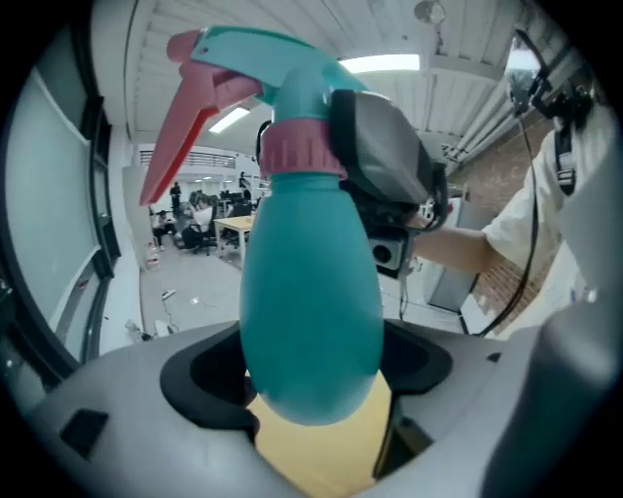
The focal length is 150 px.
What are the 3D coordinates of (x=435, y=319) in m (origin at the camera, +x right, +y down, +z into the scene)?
(1.670, 0.946, 1.499)

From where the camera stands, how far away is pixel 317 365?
0.189 ft

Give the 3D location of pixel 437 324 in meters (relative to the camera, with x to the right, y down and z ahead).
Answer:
(1.637, 0.976, 1.419)

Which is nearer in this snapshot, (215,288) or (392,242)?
(392,242)

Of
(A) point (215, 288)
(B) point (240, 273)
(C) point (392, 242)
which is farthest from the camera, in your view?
(B) point (240, 273)

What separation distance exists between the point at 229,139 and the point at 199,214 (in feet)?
8.052

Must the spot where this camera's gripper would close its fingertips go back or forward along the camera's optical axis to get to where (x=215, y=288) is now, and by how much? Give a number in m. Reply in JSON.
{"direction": "forward", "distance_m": 1.738}

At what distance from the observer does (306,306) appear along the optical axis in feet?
0.187

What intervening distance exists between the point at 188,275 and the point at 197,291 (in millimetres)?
531

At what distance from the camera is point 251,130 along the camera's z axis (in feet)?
9.509

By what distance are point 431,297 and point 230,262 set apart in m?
3.481

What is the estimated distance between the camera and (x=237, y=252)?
306.2cm

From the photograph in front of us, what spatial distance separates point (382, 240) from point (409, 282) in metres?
2.942

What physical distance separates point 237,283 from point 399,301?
7.925ft

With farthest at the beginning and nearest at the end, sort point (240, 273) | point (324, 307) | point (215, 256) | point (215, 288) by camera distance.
point (215, 256)
point (240, 273)
point (215, 288)
point (324, 307)

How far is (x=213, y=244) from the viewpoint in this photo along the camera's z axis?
305.2cm

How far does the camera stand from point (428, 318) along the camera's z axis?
1.529 m

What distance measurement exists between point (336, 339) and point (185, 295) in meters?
2.355

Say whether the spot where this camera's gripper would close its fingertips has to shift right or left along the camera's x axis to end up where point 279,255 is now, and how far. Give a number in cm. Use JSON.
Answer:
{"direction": "left", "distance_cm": 2.0}

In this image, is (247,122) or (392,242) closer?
(392,242)

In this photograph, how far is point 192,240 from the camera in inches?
110.96

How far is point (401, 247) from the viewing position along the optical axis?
117mm

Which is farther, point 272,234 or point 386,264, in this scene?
point 386,264

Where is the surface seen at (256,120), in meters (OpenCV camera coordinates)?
(-1.148, -2.749, 2.423)

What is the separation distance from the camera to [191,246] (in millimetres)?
2841

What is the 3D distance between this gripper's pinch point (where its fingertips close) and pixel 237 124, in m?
4.062

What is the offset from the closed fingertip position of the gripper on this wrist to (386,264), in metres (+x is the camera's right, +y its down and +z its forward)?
(0.064, -0.039, 0.019)
